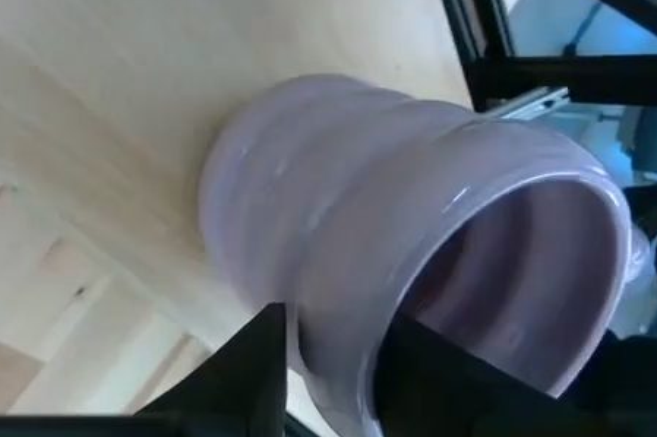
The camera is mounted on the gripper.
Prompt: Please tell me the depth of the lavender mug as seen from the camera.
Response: 9.0cm

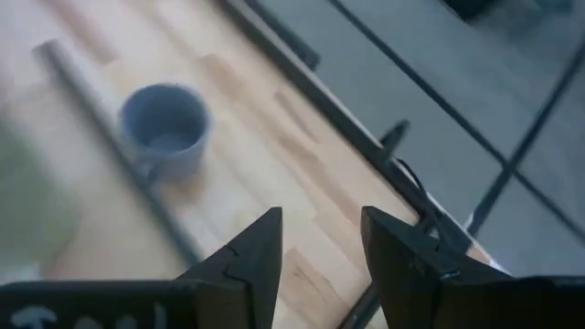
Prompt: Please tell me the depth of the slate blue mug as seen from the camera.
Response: 35.6cm

